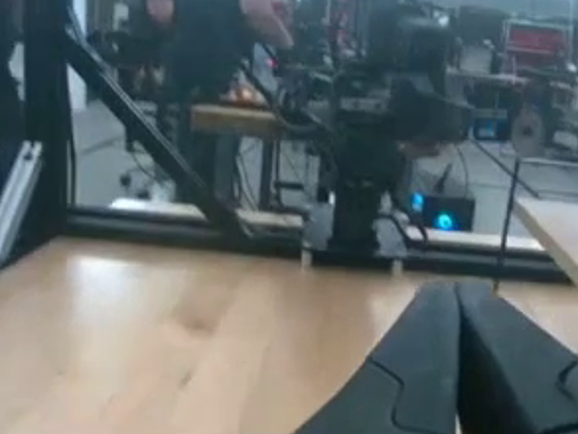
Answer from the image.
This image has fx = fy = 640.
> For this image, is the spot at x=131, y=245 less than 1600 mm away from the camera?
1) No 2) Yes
2
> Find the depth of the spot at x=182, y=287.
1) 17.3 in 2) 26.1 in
2
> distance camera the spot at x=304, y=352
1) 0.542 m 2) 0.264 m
1
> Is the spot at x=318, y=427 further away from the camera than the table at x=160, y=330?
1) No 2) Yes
1
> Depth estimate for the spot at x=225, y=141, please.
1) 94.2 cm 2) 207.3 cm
2
